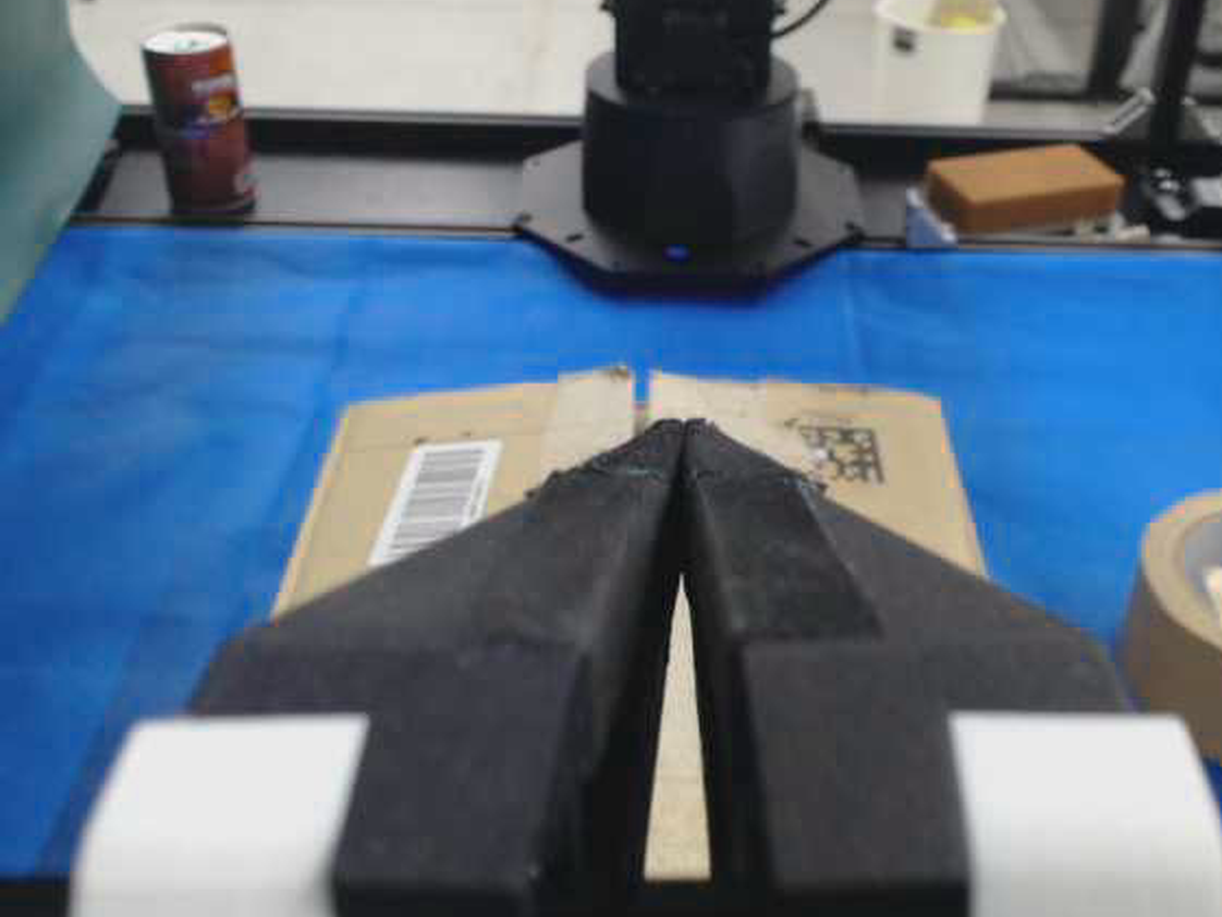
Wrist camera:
With the gripper opened to 0.1m, will the can fit between the fingers? (yes/no)
Yes.

The can is how far from the camera? Tell me briefly.
I'd estimate 0.836m.

distance from camera to the brown block? Tell me briefly.
0.853m or so.

